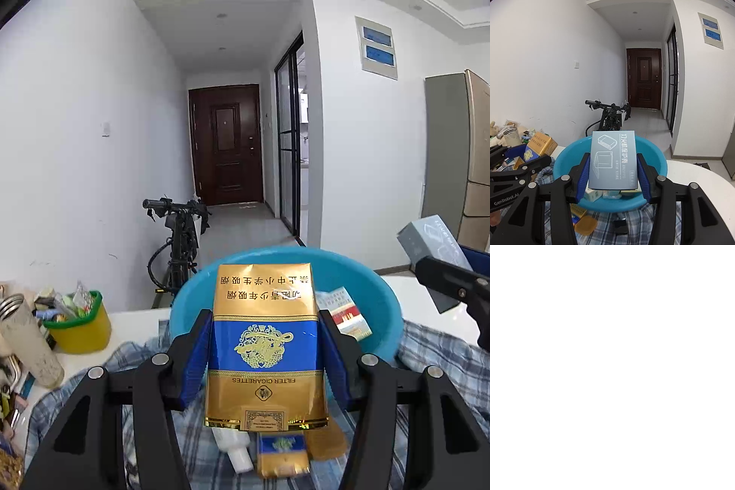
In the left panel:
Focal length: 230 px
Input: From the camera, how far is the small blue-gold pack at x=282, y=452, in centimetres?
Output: 17.1 centimetres.
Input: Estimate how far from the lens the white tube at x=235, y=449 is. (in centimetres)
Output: 18.1 centimetres.
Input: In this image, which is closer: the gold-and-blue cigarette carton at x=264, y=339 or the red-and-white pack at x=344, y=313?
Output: The gold-and-blue cigarette carton.
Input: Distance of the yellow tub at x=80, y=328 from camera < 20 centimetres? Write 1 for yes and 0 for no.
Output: 0
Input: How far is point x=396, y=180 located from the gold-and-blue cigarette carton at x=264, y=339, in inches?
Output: 70.6 inches.
